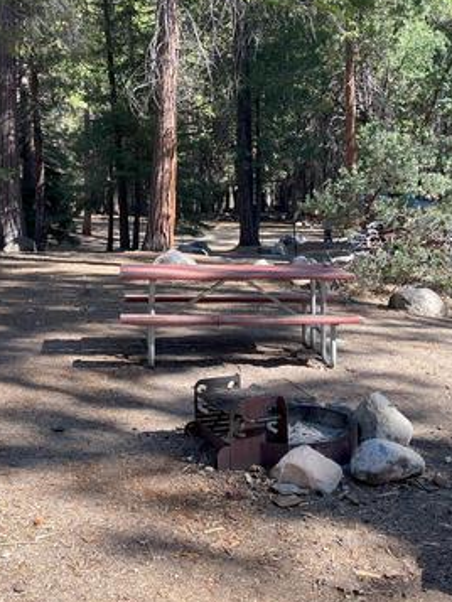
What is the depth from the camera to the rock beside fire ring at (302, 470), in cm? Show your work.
Edges: (273, 467), (343, 478)
True size across the line of sight: about 36.7 cm
Apparent size = sqrt((343 - 273)^2 + (478 - 467)^2) = 71 px
Focal length: about 890 px
Distance from the camera = focal length * true size / apparent size = 890 * 36.7 / 71 = 460.0 cm
